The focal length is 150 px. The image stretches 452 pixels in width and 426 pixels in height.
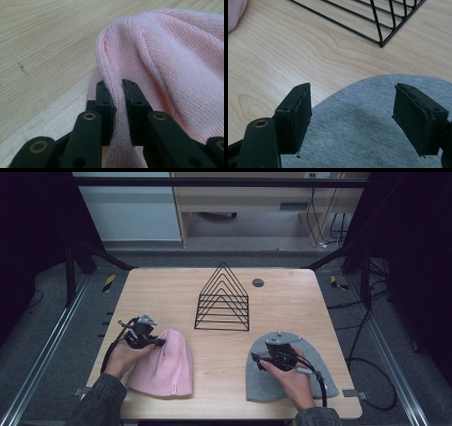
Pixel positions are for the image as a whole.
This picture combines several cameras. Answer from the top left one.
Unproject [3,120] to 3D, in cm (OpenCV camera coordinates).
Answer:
(-8.5, 2.9, 11.3)

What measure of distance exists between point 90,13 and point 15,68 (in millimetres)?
87

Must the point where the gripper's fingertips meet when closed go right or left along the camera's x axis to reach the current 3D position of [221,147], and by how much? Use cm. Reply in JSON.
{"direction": "right", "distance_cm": 3.9}

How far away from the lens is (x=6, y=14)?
0.14m

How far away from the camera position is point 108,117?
0.262 feet

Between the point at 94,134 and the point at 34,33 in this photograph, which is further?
the point at 34,33

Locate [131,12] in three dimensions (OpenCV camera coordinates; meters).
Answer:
(0.020, -0.073, 0.158)

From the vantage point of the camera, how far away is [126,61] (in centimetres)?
11.8

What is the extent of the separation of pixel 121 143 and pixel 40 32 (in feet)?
0.40

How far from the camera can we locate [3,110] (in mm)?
115

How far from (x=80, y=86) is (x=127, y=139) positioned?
0.06 metres

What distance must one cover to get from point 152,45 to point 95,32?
0.06 m

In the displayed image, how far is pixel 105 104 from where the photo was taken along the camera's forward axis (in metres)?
0.08

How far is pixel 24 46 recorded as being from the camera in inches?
5.20

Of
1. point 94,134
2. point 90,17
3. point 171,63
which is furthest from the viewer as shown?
point 90,17

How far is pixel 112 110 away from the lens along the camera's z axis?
0.08m

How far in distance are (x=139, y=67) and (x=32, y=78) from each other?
90 millimetres

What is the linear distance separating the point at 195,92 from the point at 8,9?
7.03 inches

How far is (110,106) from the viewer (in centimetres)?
7.9

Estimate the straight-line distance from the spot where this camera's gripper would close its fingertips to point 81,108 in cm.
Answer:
3.0

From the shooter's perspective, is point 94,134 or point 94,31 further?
point 94,31

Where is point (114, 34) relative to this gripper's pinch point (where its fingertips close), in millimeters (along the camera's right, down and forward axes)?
(1, -45, 1)

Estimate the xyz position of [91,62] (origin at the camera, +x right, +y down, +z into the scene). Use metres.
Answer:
(-0.019, -0.019, 0.136)

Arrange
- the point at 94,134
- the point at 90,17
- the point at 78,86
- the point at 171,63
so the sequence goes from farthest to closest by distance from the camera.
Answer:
the point at 90,17 → the point at 78,86 → the point at 171,63 → the point at 94,134

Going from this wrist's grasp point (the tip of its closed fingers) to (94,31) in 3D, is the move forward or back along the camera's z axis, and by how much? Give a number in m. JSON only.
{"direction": "forward", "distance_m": 0.032}

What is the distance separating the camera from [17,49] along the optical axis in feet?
0.43

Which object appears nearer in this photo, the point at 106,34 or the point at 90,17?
the point at 106,34
